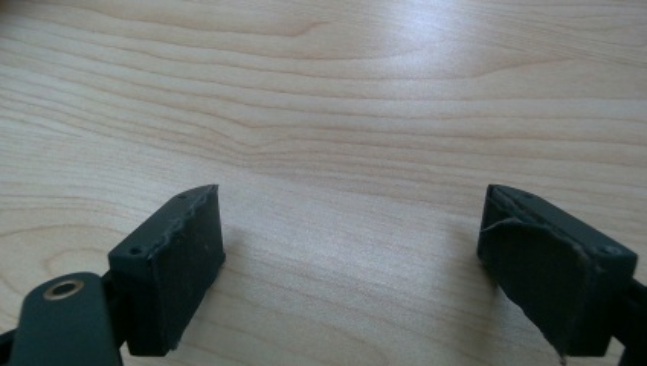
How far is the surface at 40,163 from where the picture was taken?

It's 12.3 cm away.

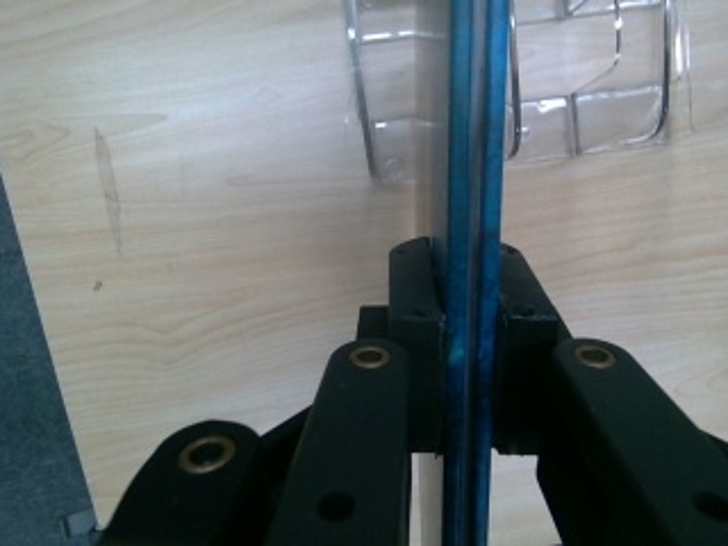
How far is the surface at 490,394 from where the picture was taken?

It's 8.4 cm away.

